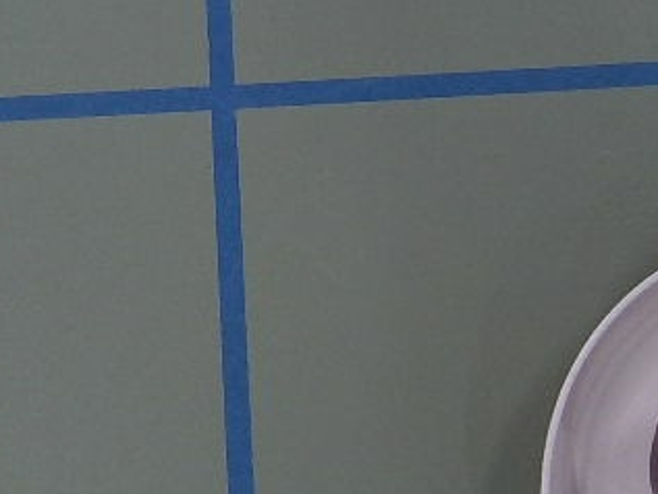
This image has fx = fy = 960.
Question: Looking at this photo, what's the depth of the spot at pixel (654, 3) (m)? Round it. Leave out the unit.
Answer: 0.39

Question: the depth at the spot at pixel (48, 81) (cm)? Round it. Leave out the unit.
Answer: 40

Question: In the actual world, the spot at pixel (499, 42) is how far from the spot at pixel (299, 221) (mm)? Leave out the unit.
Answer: 110

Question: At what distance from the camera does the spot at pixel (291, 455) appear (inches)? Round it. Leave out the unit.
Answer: 15

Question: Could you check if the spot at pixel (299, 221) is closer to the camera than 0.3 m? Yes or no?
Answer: no

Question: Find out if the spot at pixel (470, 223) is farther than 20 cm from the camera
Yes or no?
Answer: yes

